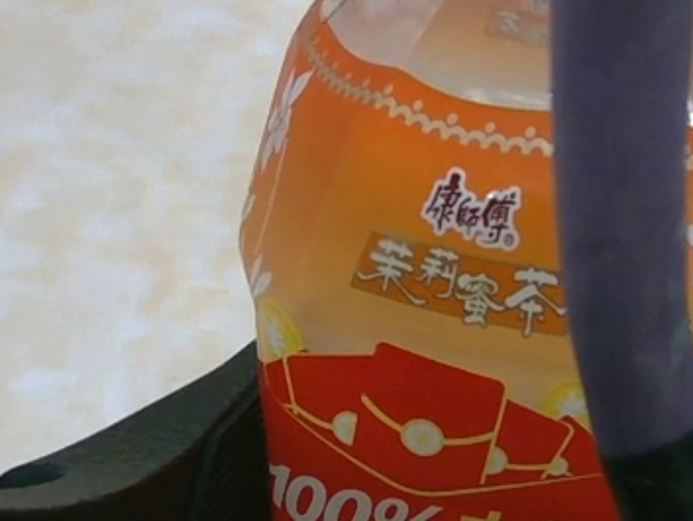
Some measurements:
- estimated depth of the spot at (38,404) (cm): 41.0
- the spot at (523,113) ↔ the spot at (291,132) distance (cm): 2.7
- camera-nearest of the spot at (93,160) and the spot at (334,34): spot at (334,34)
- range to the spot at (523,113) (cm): 8.2
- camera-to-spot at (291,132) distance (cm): 9.6
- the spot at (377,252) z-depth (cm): 8.6
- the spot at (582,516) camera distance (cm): 9.3
